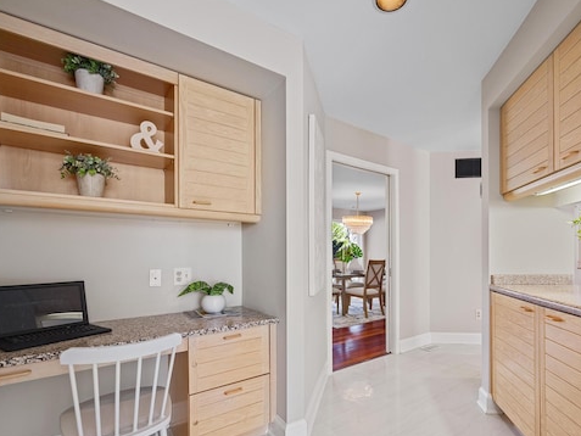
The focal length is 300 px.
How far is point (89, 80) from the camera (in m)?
1.536
